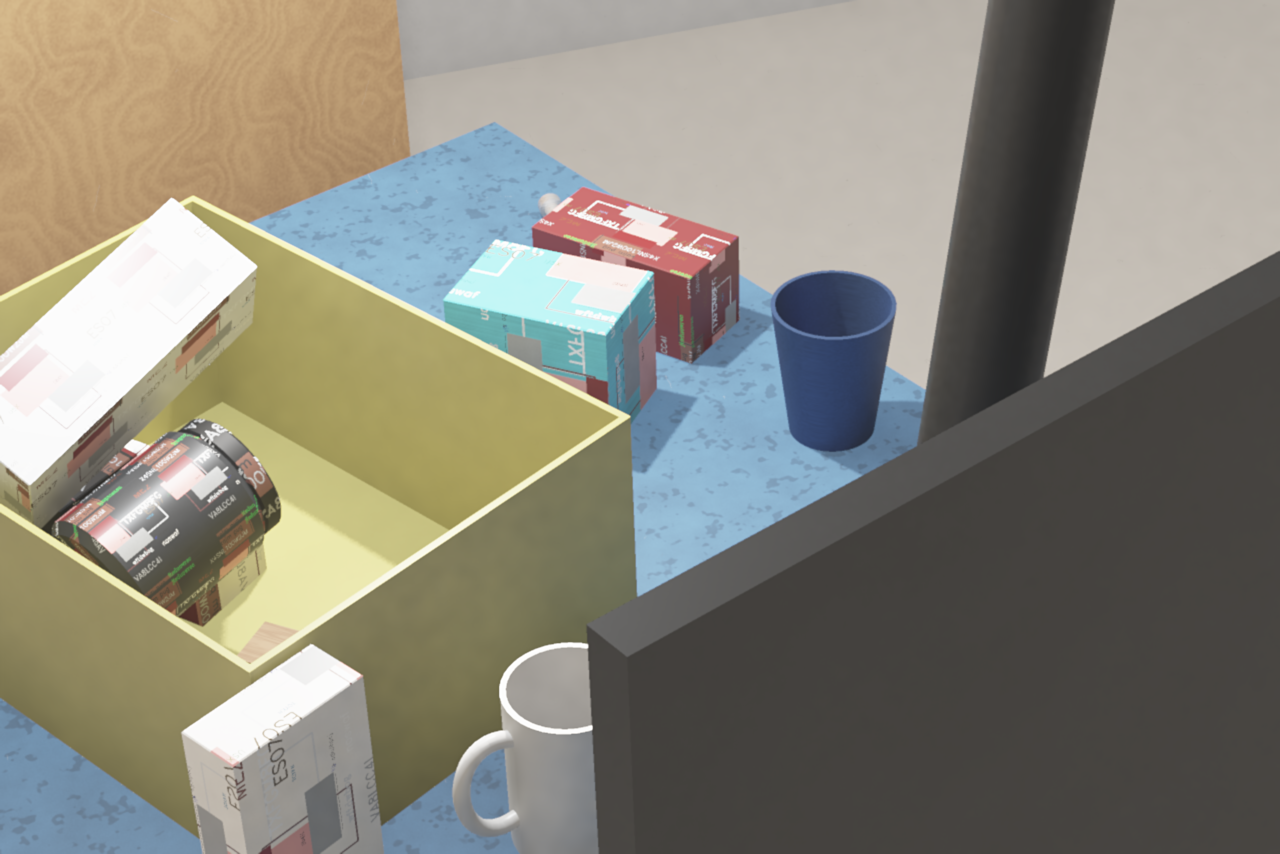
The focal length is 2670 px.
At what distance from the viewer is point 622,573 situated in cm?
164.5

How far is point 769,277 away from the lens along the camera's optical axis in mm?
3764

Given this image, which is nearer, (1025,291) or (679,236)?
(1025,291)

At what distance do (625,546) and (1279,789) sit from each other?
1.907 ft

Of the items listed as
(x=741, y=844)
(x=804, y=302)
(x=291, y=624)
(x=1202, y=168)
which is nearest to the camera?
(x=741, y=844)

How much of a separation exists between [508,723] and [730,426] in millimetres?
443

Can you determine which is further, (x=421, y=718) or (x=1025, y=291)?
(x=421, y=718)

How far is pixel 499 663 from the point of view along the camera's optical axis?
1.58 m

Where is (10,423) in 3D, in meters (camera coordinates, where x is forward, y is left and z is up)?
(1.558, 0.367, 0.002)

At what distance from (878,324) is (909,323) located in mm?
1843

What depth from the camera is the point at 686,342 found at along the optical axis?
6.292 ft

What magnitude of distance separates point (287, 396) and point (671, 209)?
2125mm

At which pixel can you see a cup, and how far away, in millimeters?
[838, 366], 1783 millimeters

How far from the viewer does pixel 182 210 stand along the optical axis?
5.363 ft

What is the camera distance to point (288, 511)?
1.79m

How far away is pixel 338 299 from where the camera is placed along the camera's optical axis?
173.6cm

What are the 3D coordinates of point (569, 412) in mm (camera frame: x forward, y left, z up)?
(1619, 43, 9)

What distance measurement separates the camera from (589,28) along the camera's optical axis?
4.32 metres
